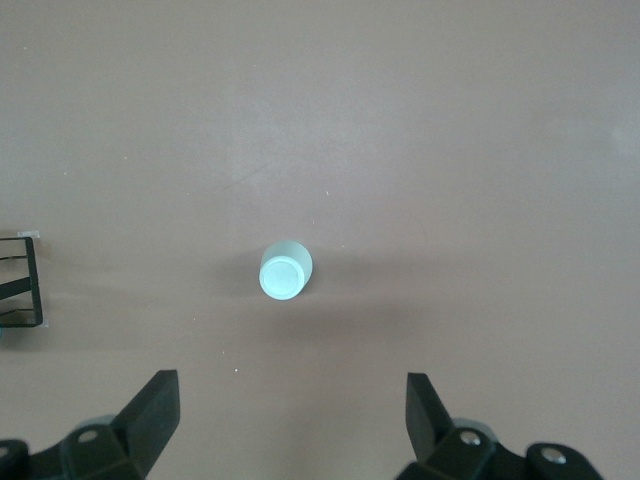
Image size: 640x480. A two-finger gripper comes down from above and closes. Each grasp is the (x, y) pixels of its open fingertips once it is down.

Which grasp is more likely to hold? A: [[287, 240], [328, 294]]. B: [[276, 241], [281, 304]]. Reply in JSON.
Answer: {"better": "B", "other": "slips"}

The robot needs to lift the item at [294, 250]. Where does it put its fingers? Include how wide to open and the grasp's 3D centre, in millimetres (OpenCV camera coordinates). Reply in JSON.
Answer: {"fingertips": [[257, 259], [313, 279]], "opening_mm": 78, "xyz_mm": [-49, 37, 510]}

